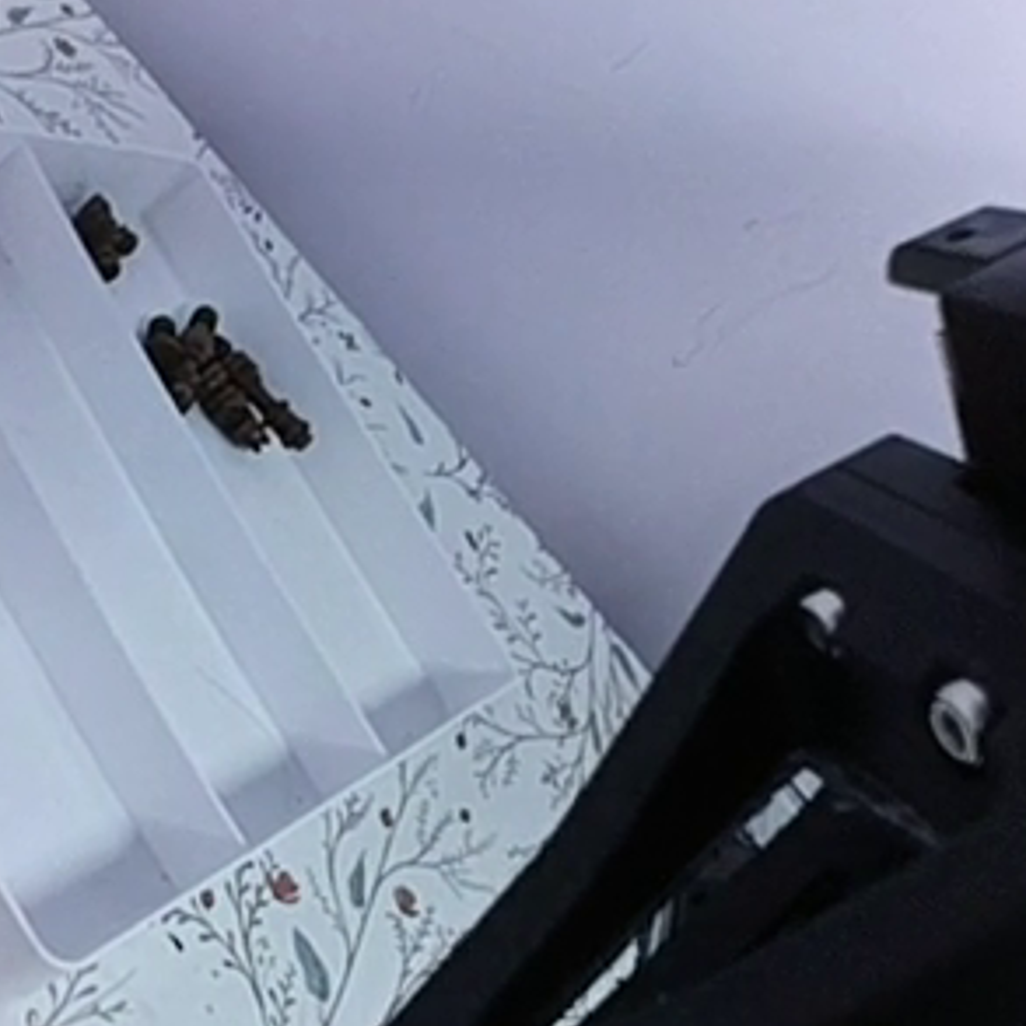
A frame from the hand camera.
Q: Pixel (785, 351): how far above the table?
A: around 15.9 cm
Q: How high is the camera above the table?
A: around 24.9 cm
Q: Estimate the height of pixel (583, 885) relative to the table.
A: around 19.5 cm
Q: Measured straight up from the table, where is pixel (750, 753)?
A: around 20.9 cm
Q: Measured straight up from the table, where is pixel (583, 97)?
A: around 15.7 cm
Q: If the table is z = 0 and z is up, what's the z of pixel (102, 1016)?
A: around 0.0 cm
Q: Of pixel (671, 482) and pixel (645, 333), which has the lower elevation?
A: pixel (671, 482)
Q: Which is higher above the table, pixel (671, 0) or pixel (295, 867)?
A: pixel (671, 0)
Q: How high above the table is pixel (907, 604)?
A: around 23.1 cm
